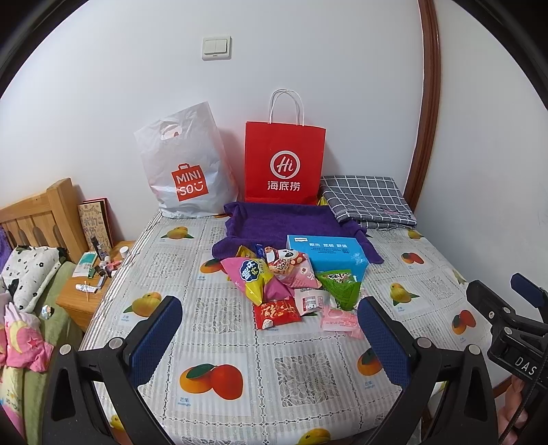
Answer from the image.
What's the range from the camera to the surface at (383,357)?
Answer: About 7.3 cm
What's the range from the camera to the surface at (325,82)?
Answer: About 52.1 cm
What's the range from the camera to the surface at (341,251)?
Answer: About 38.7 cm
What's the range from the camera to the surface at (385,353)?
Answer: About 7.2 cm
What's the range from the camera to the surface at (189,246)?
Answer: About 46.7 cm
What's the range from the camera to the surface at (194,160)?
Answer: About 49.1 cm
